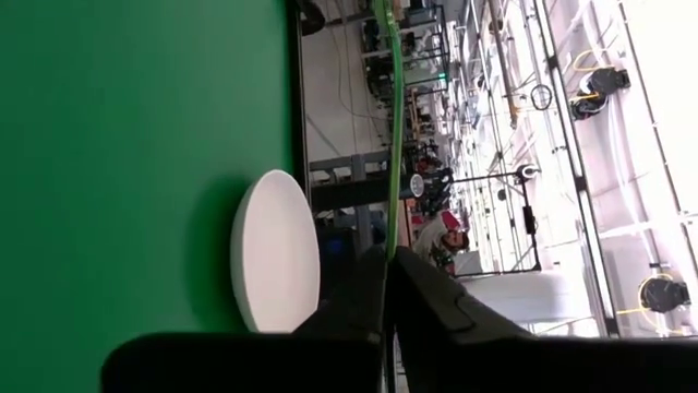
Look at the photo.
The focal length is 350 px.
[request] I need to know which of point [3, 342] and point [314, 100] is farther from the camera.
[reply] point [314, 100]
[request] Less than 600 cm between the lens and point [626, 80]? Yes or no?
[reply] yes
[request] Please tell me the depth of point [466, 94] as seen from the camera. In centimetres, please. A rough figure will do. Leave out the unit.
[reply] 393
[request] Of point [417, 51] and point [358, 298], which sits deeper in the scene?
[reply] point [417, 51]
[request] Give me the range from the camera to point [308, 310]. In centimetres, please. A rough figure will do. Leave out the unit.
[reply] 42
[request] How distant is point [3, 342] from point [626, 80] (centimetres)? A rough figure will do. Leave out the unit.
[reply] 412
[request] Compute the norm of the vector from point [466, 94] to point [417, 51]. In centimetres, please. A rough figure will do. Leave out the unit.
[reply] 72
